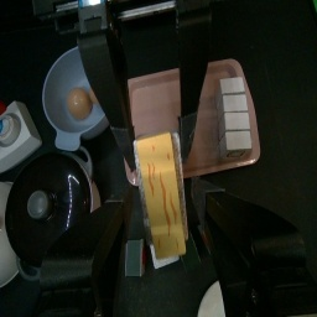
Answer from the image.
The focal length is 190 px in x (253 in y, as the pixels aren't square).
Can you tell how far point (134, 111) is from the camera? I need it in millimetres. 341
Along the viewing direction, how far away is point (51, 26)? I need it in millimetres. 393
Calculate the distance from point (51, 26) to point (134, 111). I need it in millimetres. 232
